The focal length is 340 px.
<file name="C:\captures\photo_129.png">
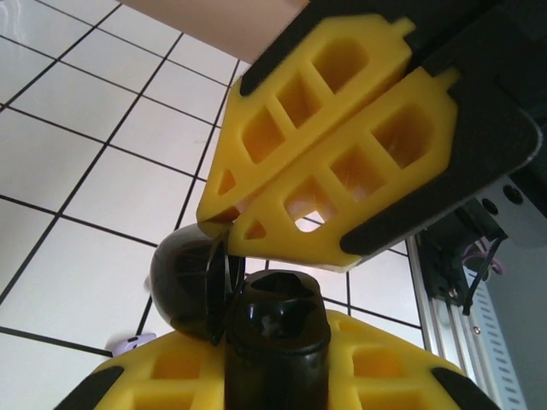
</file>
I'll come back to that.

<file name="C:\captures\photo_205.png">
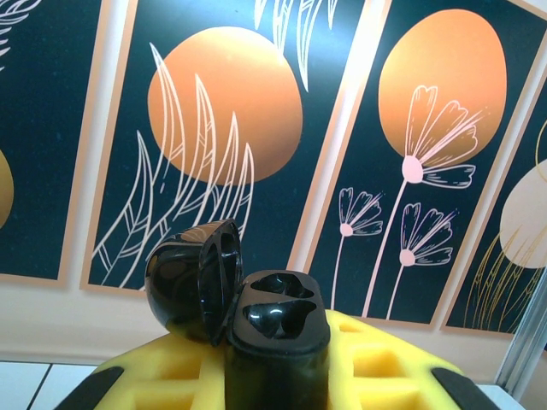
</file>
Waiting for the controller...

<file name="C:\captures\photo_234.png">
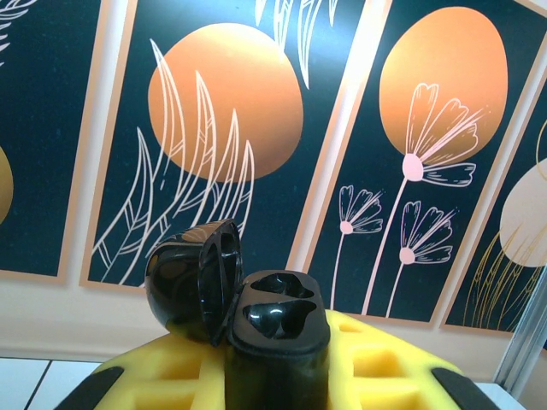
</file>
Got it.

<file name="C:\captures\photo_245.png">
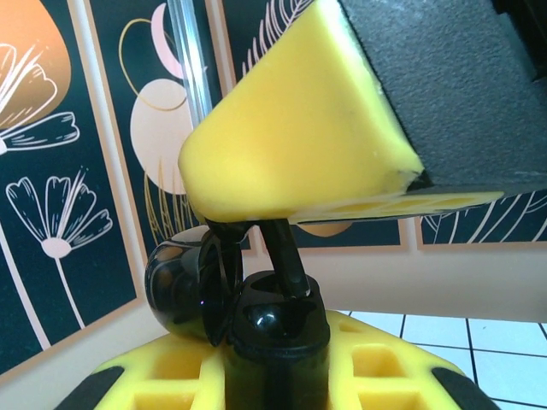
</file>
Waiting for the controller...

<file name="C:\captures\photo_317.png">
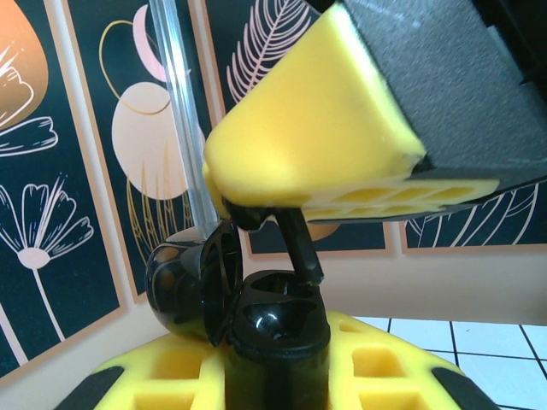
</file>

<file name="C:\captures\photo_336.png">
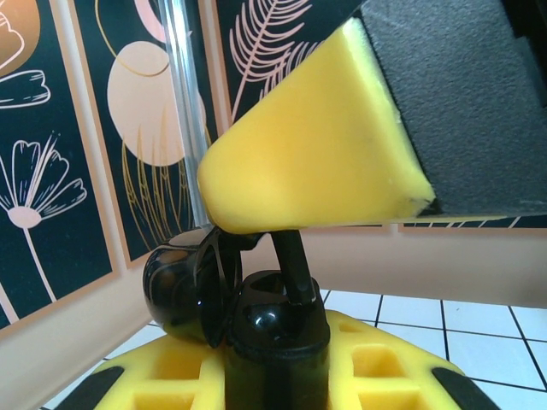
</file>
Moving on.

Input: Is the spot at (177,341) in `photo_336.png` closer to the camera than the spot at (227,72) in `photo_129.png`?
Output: yes
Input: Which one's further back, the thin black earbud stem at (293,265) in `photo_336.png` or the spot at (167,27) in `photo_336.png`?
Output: the spot at (167,27) in `photo_336.png`
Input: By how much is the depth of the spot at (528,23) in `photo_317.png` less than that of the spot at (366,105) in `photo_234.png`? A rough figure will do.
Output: 474 mm
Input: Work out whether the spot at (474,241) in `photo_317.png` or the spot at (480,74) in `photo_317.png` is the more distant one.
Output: the spot at (474,241) in `photo_317.png`
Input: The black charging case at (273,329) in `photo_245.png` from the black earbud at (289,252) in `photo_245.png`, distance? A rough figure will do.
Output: 16 mm
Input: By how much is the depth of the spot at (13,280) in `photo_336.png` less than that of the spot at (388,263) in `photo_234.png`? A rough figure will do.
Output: 190 mm
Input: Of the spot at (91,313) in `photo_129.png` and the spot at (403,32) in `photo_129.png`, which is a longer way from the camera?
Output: the spot at (91,313) in `photo_129.png`
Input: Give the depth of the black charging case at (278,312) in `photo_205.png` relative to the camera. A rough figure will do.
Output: 76 mm
